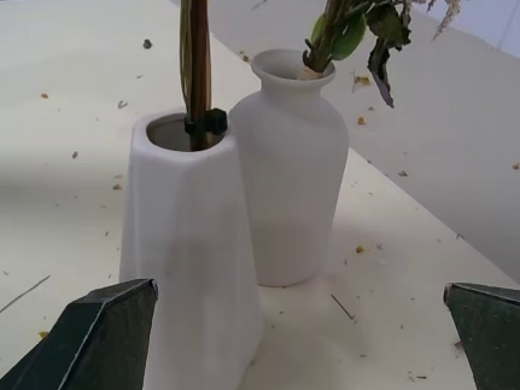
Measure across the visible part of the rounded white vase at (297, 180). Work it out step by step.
Real size ≈ 14.4 cm
Opposite edges: (274, 50), (315, 274)
Size in pixels = sqrt((315 - 274)^2 + (274 - 50)^2) = 228 px
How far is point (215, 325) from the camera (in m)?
0.218
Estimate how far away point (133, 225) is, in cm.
19.4
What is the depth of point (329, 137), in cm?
26.5
